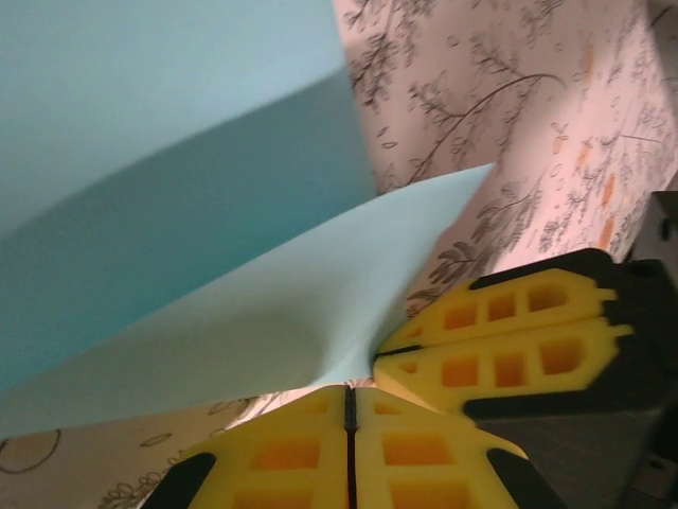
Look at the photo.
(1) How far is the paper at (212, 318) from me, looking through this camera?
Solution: Approx. 80 millimetres
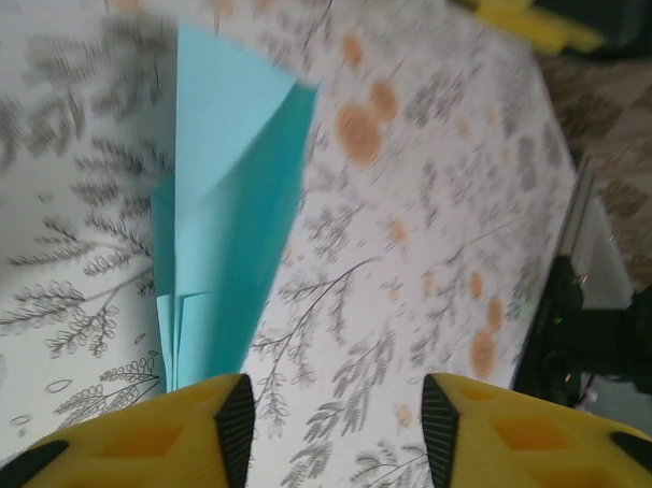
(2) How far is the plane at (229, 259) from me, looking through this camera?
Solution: Approx. 182 millimetres
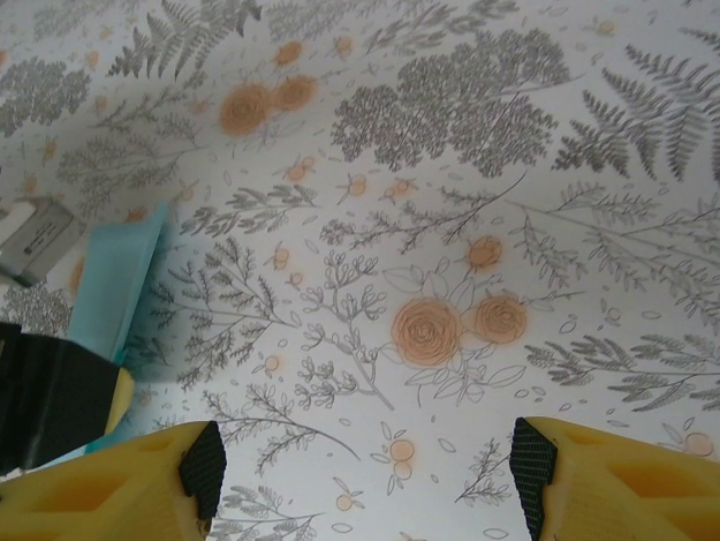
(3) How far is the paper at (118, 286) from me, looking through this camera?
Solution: Approx. 329 millimetres
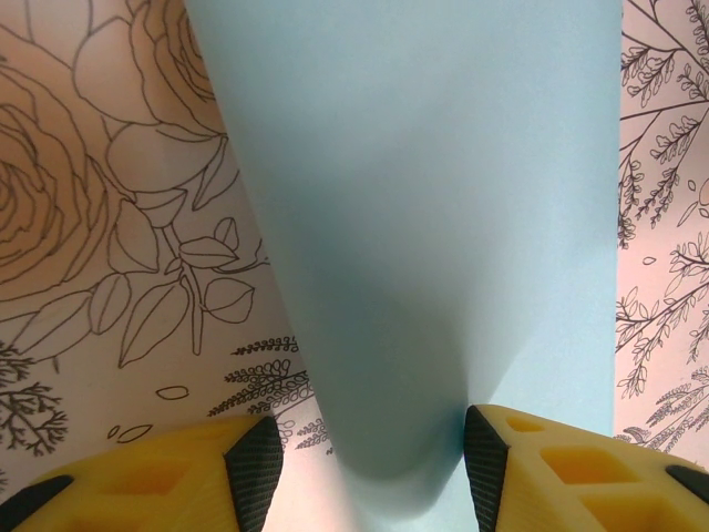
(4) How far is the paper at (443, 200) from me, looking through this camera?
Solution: Approx. 89 millimetres
